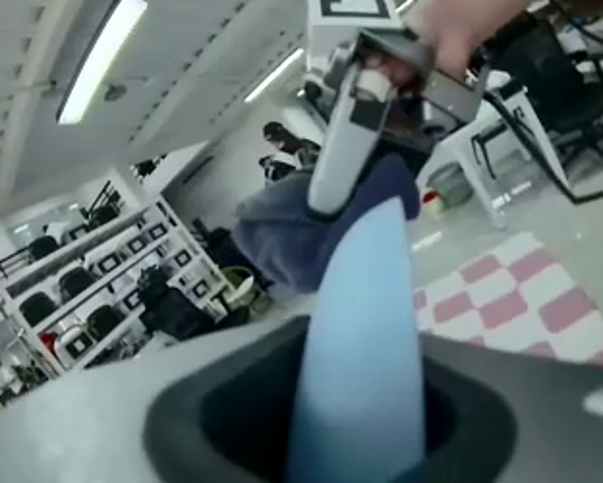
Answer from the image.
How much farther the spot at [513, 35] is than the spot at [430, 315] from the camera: 93 cm.
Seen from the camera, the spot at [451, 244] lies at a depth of 236 cm.
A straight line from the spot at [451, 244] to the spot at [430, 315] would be 197 cm long.
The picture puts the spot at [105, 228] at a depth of 267 cm.
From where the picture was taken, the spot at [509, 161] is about 256 cm away.
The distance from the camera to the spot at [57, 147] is 260 cm.
